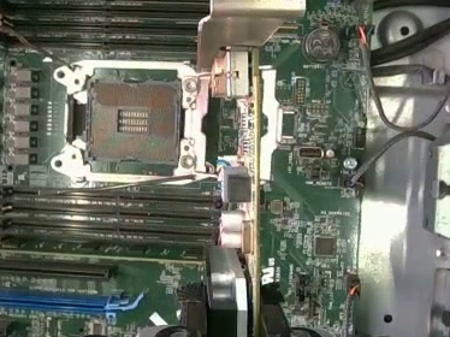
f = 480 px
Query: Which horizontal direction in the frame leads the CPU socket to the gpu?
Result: Right
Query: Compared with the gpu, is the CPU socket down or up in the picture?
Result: Up
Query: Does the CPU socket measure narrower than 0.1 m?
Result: Yes
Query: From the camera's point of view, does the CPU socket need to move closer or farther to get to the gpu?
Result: Closer
